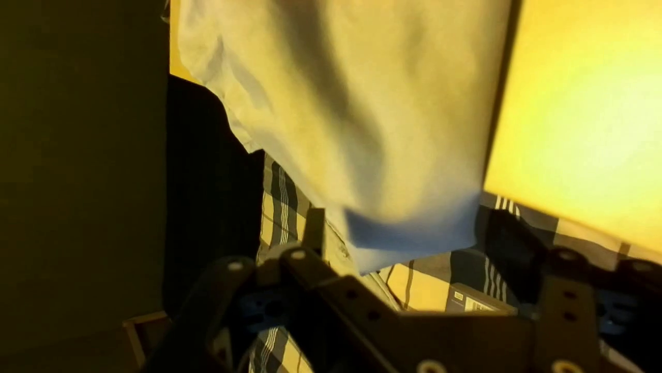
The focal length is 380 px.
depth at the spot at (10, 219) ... 2.045 m.
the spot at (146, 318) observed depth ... 2.576 m.
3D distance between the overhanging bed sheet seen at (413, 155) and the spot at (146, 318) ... 2.900 m.
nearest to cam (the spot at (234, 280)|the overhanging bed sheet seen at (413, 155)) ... The spot at (234, 280).
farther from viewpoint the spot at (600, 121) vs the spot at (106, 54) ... The spot at (106, 54).
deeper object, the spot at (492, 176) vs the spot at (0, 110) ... The spot at (0, 110).
